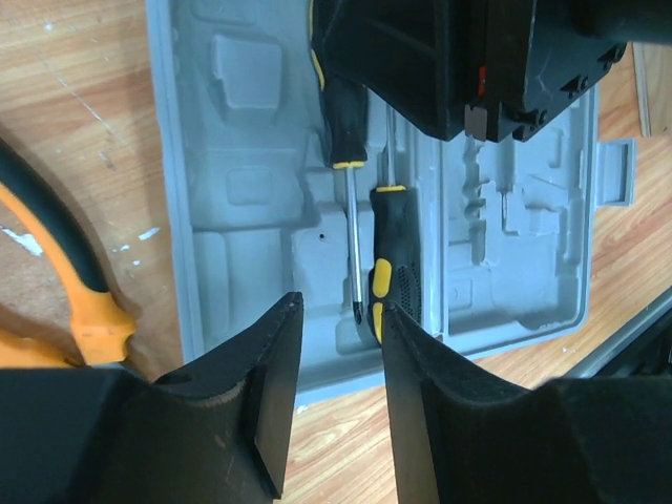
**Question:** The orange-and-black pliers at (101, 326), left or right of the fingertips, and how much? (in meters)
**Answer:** 0.089 m left

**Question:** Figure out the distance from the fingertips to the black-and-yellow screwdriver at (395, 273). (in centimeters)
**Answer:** about 5.7 cm

